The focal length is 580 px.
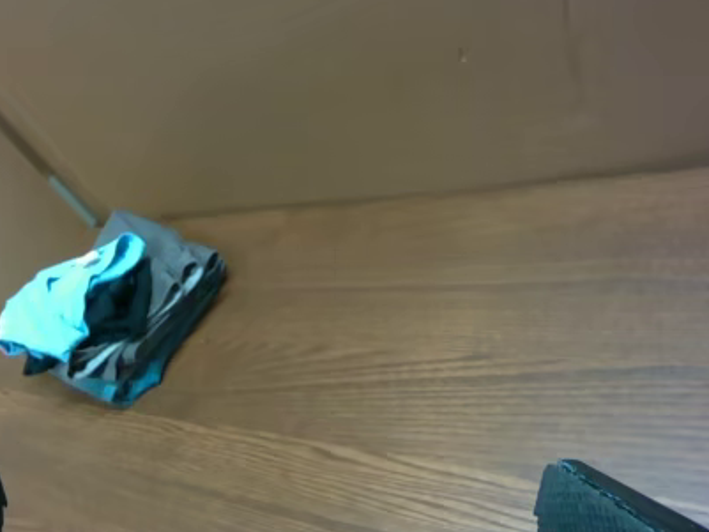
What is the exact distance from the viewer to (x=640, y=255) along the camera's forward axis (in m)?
0.619

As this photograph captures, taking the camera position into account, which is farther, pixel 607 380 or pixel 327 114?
pixel 327 114

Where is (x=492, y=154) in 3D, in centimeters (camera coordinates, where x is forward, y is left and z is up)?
(72.1, -16.1, 13.3)

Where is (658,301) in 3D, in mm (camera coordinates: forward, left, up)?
(577, -278, -33)

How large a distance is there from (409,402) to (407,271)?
18.2cm

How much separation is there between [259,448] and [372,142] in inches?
15.74

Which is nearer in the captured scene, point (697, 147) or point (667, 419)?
point (667, 419)

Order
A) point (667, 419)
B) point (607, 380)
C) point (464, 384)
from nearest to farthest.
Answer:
point (667, 419) → point (607, 380) → point (464, 384)

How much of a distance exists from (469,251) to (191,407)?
1.262 ft

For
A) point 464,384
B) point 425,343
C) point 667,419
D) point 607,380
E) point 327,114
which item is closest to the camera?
point 667,419

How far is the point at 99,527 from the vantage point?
0.606 metres

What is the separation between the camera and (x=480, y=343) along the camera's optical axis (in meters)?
0.611

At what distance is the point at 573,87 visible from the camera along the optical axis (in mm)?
628

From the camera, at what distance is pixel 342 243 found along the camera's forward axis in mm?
797

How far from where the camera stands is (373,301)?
701mm

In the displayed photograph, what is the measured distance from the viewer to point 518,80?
631mm

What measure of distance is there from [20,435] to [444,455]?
608 mm

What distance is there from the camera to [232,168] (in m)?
0.853

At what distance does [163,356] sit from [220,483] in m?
0.217

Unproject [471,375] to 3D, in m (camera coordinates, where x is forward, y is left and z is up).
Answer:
(0.588, -0.112, -0.109)

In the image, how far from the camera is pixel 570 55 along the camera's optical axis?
0.599 meters

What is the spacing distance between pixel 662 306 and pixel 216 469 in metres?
0.471
